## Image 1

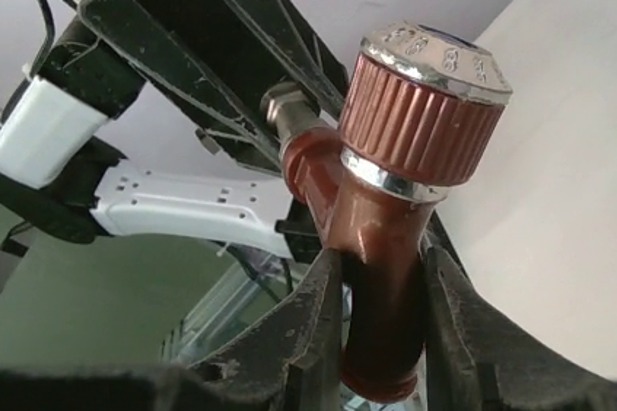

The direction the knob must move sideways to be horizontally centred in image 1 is left.
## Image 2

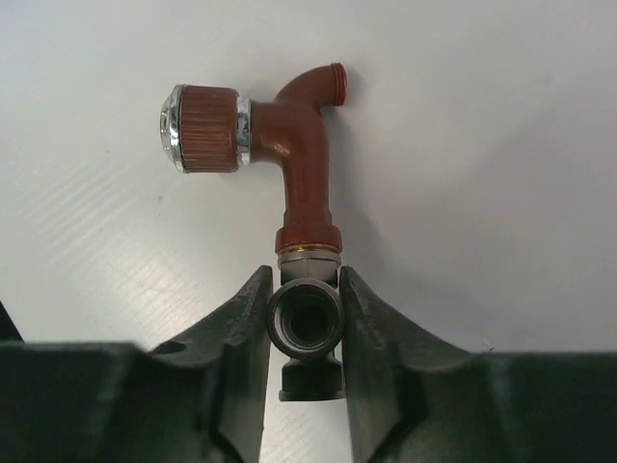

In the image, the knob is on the left.
